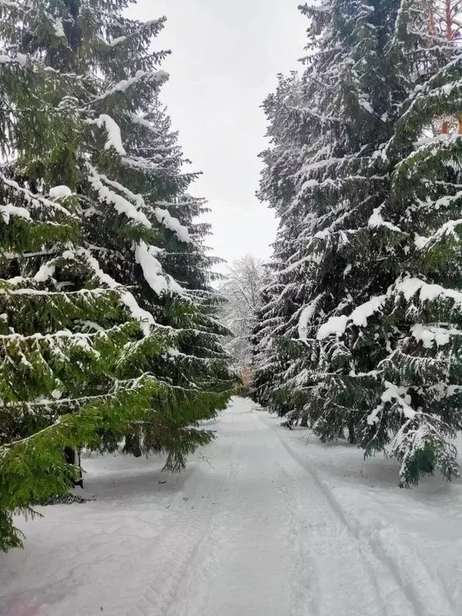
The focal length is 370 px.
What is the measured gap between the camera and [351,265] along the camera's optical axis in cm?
936

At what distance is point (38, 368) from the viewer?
3475 millimetres

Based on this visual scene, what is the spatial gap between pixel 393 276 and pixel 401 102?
177 inches

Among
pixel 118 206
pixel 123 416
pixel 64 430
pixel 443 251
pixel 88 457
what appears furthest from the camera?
pixel 88 457

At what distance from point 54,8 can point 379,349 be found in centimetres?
1118

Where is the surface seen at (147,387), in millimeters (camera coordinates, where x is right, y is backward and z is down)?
(-863, -3879, 829)

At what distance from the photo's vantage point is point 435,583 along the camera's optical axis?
148 inches

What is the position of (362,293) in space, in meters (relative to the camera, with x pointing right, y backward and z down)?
(3.33, -9.43, -0.37)

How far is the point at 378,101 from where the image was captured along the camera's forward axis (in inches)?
376

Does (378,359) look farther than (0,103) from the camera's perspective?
Yes

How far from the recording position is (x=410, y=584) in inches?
151

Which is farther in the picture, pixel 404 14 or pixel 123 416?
pixel 404 14

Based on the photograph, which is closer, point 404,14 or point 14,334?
point 14,334

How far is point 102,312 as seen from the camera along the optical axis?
4.64m

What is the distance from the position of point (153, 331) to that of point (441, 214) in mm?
6551

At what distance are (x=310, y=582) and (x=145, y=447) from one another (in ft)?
16.3

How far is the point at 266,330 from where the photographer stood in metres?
19.8

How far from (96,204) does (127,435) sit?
5.48 metres

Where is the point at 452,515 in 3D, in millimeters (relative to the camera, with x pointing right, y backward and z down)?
(3347, -5633, 3129)

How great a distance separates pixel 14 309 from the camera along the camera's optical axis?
447 centimetres

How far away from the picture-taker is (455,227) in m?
6.22

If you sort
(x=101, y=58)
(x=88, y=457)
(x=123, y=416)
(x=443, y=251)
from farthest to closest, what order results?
(x=88, y=457) > (x=101, y=58) > (x=443, y=251) > (x=123, y=416)

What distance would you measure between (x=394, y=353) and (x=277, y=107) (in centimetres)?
712
